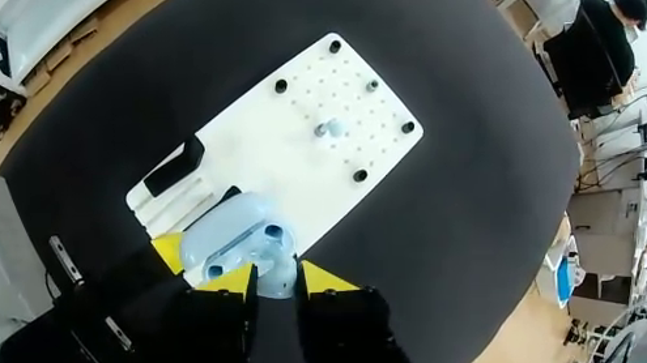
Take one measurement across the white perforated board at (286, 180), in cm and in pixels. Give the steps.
Real size ≈ 15.8 cm
Endpoints: (225, 110), (329, 229)
Size in the image = √((329 − 225)² + (229 − 110)²) = 158 px
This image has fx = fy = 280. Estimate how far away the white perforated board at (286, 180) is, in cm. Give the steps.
Distance from the camera = focal length × real size ÷ size in the image = 280 × 15.8 ÷ 158 = 28.0 cm
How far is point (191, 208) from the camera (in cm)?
25.5
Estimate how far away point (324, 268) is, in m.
0.263
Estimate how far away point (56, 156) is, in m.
0.252
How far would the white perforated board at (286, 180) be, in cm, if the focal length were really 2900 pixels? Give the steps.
Distance from the camera = focal length × real size ÷ size in the image = 2900 × 15.8 ÷ 158 = 290.0 cm
